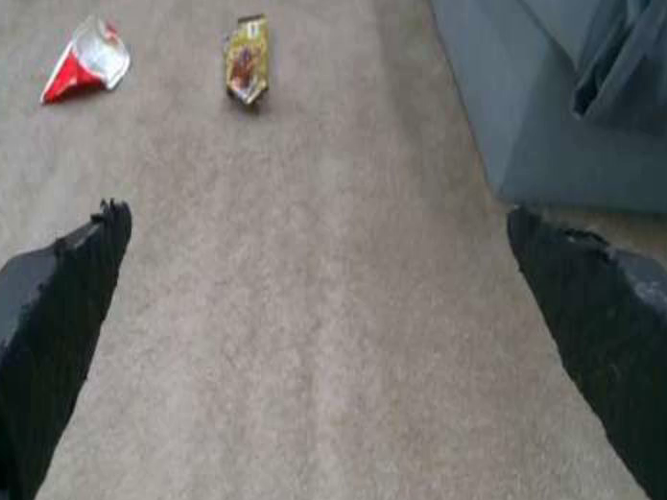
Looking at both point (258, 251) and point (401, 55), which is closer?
point (258, 251)

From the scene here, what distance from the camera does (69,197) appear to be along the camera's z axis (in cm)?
55.0

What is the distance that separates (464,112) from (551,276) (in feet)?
2.130

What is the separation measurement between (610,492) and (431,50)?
579 millimetres

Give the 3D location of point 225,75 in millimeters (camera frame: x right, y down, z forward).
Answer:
(-174, -210, 728)

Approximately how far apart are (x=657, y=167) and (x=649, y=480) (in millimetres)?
586

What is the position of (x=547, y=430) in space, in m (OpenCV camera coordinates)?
(0.195, 0.124, 0.455)

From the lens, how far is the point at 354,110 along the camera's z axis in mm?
706

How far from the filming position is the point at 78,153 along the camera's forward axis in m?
0.597

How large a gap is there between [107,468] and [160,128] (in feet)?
1.236

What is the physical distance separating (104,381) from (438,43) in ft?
2.247

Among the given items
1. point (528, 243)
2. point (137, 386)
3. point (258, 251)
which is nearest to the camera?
point (528, 243)

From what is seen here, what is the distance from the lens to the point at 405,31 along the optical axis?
2.806 feet

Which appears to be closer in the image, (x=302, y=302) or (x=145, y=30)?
(x=302, y=302)

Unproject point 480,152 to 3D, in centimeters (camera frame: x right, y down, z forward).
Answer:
(20.3, -10.3, 66.8)

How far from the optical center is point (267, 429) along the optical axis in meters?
0.422

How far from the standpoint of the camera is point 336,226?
1.869 feet

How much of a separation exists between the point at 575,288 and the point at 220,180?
53.1cm

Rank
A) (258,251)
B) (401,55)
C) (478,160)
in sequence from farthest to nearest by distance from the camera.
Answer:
(401,55), (478,160), (258,251)

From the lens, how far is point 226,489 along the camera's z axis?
0.391 m

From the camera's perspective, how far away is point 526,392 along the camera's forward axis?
473 millimetres

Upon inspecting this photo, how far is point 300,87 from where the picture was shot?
2.384 feet
